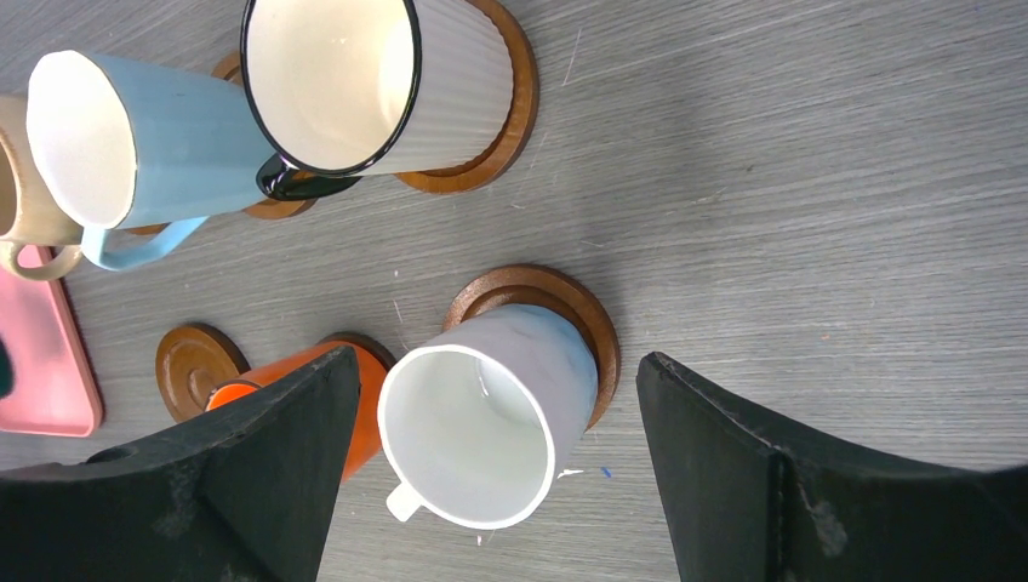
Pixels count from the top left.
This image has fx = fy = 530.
gripper opening for the white cup at (486, 400) - 9.8 centimetres
the brown coaster at (519, 284) distance from lens - 29.7 centimetres
the orange cup at (365, 441) z-depth - 33.0 centimetres
